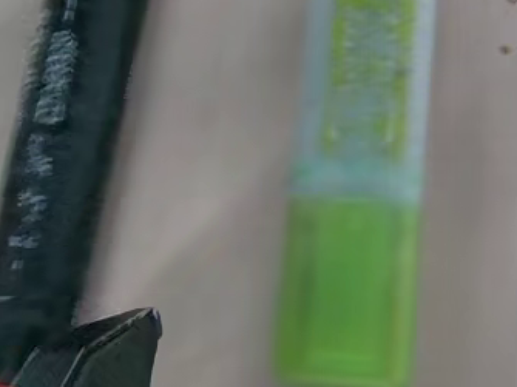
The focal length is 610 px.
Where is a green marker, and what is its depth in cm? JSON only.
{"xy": [358, 162], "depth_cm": 11.4}
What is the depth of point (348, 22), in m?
0.12
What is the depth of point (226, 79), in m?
0.12
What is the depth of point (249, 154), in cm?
12.2
